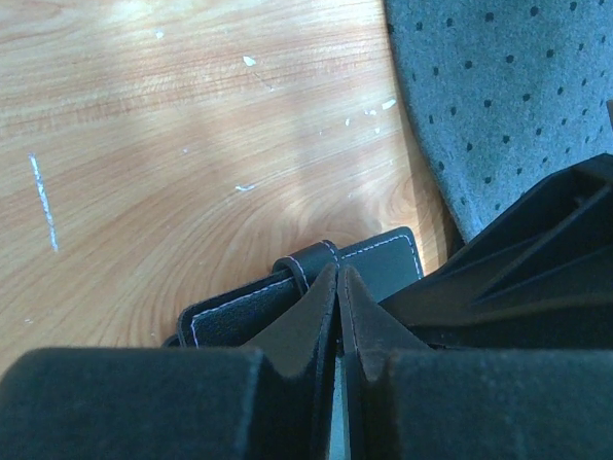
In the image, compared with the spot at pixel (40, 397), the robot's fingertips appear higher.
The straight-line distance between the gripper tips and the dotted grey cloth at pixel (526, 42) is 15.4 centimetres.
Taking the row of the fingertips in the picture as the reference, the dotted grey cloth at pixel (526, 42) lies above it.
